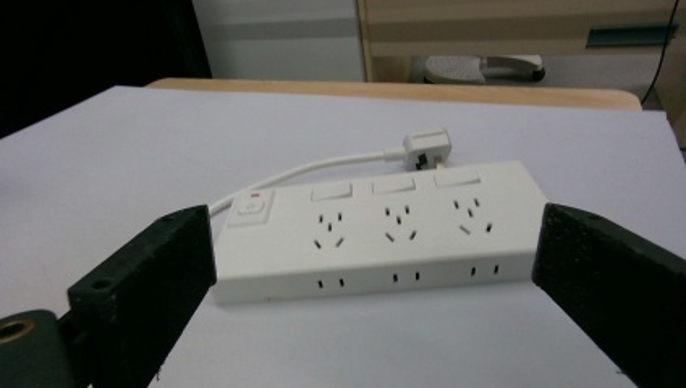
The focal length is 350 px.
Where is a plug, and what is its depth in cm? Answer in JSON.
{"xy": [427, 146], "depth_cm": 27.3}
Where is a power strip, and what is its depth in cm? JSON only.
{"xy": [434, 228], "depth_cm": 21.0}
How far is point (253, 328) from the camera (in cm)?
20.2
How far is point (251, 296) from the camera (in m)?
0.213
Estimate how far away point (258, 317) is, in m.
0.208
